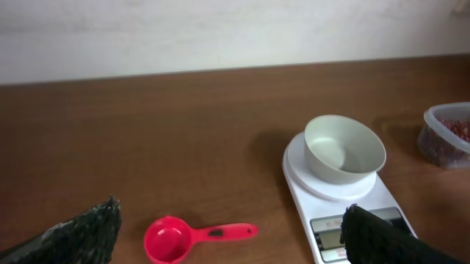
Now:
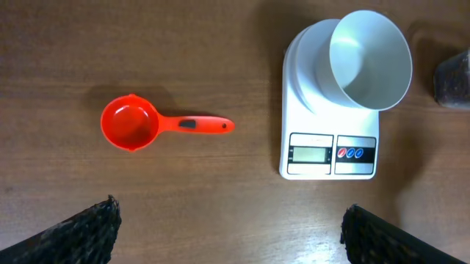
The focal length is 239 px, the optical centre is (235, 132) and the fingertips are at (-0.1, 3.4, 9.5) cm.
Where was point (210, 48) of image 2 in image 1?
[222, 174]
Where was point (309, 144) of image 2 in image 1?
[332, 227]
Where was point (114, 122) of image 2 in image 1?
[155, 243]
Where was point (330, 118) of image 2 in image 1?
[340, 199]
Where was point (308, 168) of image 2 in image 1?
[342, 252]
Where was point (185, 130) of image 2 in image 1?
[215, 238]
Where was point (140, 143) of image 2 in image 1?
[178, 256]
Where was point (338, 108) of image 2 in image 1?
[343, 188]
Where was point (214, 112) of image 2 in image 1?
[237, 221]
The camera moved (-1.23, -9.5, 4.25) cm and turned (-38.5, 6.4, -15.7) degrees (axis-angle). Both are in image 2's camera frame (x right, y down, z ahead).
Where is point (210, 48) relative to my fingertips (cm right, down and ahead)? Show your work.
In image 1: (222, 174)
Lens distortion: small
With the camera's turn undone = (222, 174) rotated by (38.5, -6.4, 15.7) degrees = (203, -7)
Disparity in y = -7 - 48 = -55 px
Pixels from centre = -7 - 132 = -139 px
Depth = (focal length · move down - pixels from centre · move ahead) / disparity = (239 · (-9.5) - (-139) · 4.25) / (-55) = (-2270.5 - (-590.75)) / (-55) = -1679.75 / (-55) = 30.5 cm
Right of the camera = (x - centre x) · depth / focal length = (210 - 235) · 30.5 / 239 = -3.2 cm
Down from the camera = (y - centre y) · depth / focal length = (48 - 132) · 30.5 / 239 = -10.7 cm
From the fingertips = (right, down, depth) - fingertips = (-3.2, -10.7, 30.5) - (-0.1, 3.4, 9.5) = (-3.1, -14.1, 21.0) cm
Is that point where the fingertips would close? no
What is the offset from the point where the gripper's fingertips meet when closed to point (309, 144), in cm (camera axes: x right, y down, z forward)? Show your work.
In image 1: (332, 227)
Lens distortion: small
With the camera's turn undone = (332, 227) rotated by (38.5, -6.4, 15.7) degrees = (292, 79)
Disparity in y = 79 - 144 = -65 px
Pixels from centre = 79 - 132 = -53 px
Depth = (focal length · move down - pixels from centre · move ahead) / disparity = (239 · (-9.5) - (-53) · 4.25) / (-65) = (-2270.5 - (-225.25)) / (-65) = -2045.25 / (-65) = 31.5 cm
Right of the camera = (x - centre x) · depth / focal length = (309 - 235) · 31.5 / 239 = 9.8 cm
Down from the camera = (y - centre y) · depth / focal length = (144 - 132) · 31.5 / 239 = 1.6 cm
From the fingertips = (right, down, depth) - fingertips = (9.8, 1.6, 31.5) - (-0.1, 3.4, 9.5) = (9.9, -1.8, 22.0) cm
Is that point where the fingertips would close? no
